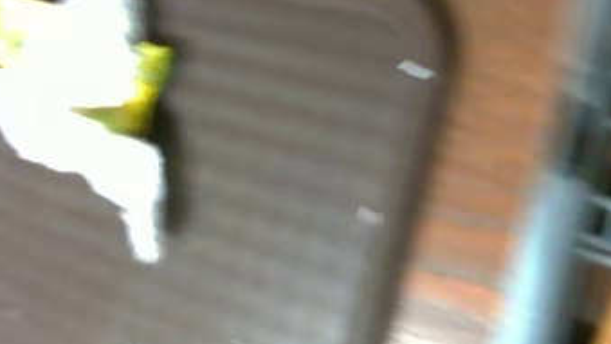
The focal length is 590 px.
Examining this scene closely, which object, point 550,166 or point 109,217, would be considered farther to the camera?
point 109,217

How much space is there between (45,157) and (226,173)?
0.104 meters

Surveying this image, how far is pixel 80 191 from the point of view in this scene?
360 millimetres

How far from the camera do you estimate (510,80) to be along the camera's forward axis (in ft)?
0.830

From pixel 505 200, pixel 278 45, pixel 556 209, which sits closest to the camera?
pixel 556 209

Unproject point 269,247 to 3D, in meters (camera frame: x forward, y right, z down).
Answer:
(0.302, -0.017, 0.039)

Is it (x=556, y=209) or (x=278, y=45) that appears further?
(x=278, y=45)

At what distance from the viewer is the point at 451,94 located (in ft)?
0.867

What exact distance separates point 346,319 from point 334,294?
1.4cm

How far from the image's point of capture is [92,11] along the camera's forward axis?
1.053 feet

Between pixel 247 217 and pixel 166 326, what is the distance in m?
0.078

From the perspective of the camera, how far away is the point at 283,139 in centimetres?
30.2

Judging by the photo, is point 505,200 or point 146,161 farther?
point 146,161

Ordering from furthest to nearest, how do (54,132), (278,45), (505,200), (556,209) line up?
(54,132), (278,45), (505,200), (556,209)

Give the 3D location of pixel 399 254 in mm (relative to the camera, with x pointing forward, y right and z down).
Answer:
(271, 45, 39)

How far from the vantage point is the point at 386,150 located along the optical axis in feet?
0.907

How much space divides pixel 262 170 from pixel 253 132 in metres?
0.020

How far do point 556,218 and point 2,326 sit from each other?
35.0 centimetres

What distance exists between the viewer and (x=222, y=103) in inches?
12.58

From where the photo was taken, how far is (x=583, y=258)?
22.5 centimetres

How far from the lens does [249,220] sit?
0.308m

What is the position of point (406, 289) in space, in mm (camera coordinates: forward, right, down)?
(269, 48, 55)

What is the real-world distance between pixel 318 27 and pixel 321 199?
0.086 meters
